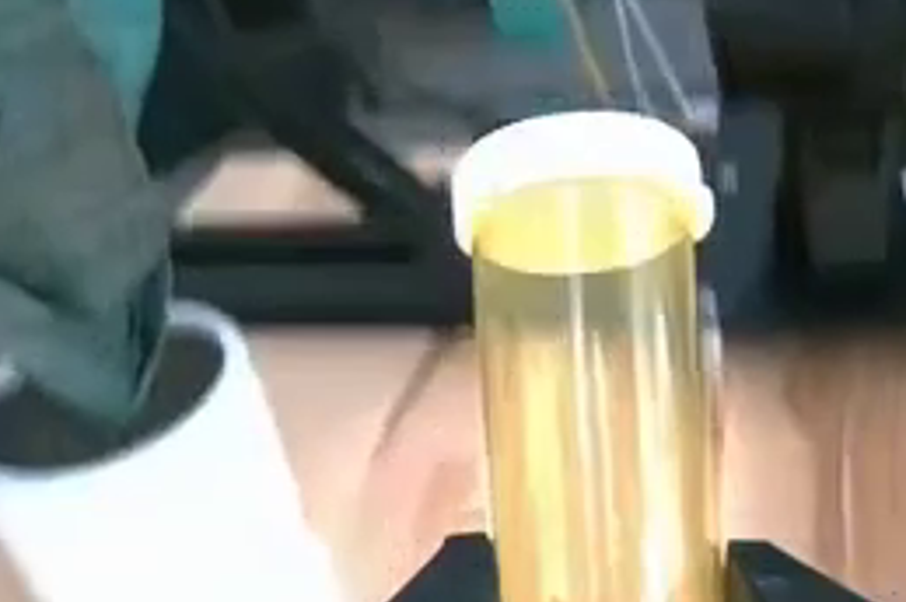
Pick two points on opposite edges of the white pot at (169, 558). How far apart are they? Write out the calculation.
True size ≈ 8.8 cm
Opposite edges: (24, 578), (292, 474)
Apparent size = √((292 - 24)² + (578 - 474)²) = 287 px
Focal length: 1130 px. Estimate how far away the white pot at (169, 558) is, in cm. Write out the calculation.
Depth = focal length × true size / apparent size = 1130 × 8.8 / 287 = 34.6 cm
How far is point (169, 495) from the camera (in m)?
0.335
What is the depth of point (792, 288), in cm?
45.0
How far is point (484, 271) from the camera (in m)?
0.112
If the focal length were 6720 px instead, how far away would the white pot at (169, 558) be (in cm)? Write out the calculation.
Depth = focal length × true size / apparent size = 6720 × 8.8 / 287 = 206.0 cm
